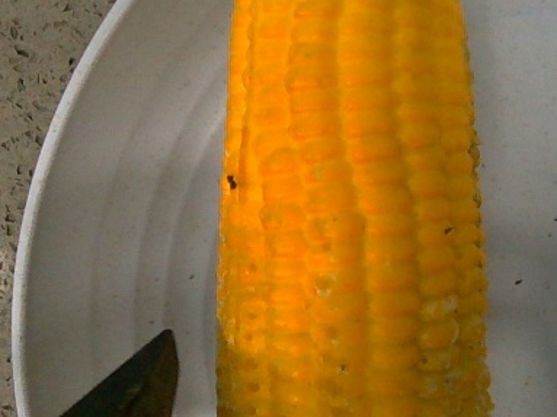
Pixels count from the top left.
The distance from the surface at [234, 282] to the surface at [35, 177] is 4.7cm.
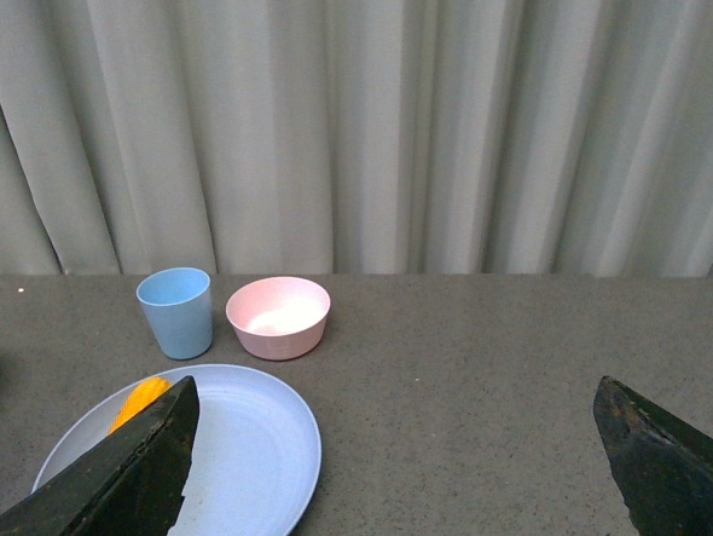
The distance from the surface at [550, 336] to the surface at [157, 203] is 52.7cm.
